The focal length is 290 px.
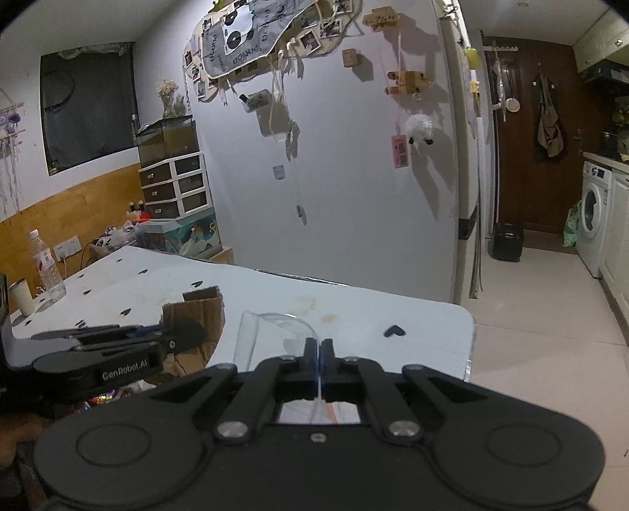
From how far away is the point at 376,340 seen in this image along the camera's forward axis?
1.188 feet

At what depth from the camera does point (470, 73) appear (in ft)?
2.84

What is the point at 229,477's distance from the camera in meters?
0.04

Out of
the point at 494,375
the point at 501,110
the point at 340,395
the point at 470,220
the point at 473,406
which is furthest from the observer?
the point at 501,110

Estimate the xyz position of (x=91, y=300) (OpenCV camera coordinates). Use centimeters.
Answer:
(-60.3, 7.2, 58.9)

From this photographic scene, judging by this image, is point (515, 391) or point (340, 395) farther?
point (515, 391)

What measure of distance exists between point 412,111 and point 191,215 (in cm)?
108.3

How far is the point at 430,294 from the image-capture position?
1.00 metres

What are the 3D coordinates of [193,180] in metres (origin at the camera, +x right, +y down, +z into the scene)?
(-0.628, -0.454, 1.282)

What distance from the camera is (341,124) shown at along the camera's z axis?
35.01 inches

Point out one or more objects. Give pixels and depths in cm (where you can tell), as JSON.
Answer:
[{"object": "cardboard", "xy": [201, 311], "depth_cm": 22.6}, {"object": "water bottle", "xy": [47, 267]}, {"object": "black bin", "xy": [507, 242], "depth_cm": 196.4}, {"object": "thin clear plastic bag", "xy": [271, 334]}, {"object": "washing machine", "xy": [594, 212]}, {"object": "cup", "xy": [22, 297]}]

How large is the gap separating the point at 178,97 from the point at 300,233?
0.98 meters

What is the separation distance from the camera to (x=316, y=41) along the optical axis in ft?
2.53

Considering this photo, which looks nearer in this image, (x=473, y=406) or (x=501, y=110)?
(x=473, y=406)

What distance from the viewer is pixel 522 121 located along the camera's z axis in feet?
6.44

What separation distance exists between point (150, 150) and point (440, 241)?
1373 mm

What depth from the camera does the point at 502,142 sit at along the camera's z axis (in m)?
2.16

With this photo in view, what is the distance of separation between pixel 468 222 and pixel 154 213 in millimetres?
1440
